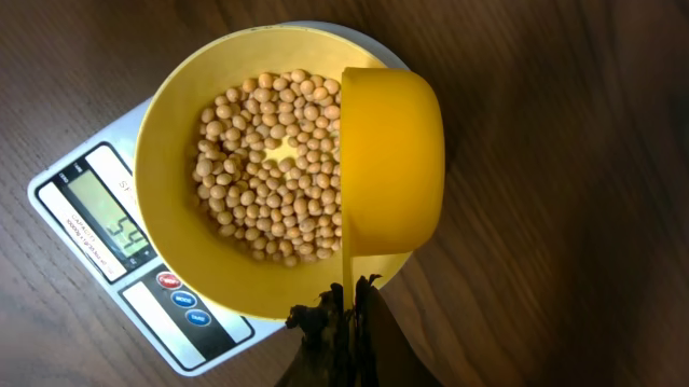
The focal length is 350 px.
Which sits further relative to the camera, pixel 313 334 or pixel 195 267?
pixel 195 267

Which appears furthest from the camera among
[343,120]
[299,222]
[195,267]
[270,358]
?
[270,358]

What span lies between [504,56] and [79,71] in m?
0.258

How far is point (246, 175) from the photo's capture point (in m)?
0.174

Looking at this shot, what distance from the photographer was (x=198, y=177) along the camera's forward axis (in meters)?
0.162

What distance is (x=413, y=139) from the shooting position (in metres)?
0.095

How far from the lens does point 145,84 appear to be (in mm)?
203

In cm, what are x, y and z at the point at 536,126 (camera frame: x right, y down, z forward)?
(13.0, -4.5, 23.7)

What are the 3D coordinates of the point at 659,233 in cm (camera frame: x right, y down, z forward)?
(23.7, 3.0, 26.4)

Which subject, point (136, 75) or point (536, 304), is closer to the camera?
point (136, 75)

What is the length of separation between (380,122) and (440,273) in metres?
0.180

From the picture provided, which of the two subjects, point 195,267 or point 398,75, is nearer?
point 398,75

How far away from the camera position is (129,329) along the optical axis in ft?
0.744

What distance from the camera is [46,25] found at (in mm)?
191

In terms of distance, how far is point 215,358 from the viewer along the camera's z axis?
0.219 meters

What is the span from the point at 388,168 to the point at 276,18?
15.6cm

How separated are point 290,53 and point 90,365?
0.787 feet

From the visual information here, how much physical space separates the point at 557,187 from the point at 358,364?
0.781 ft

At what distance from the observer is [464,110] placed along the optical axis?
0.750 feet

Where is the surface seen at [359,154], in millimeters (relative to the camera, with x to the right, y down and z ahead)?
(4, -10, 93)

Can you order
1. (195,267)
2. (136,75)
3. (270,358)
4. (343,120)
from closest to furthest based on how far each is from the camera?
1. (343,120)
2. (195,267)
3. (136,75)
4. (270,358)

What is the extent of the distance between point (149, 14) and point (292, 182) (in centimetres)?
13.1

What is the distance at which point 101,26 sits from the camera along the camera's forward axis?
0.638ft
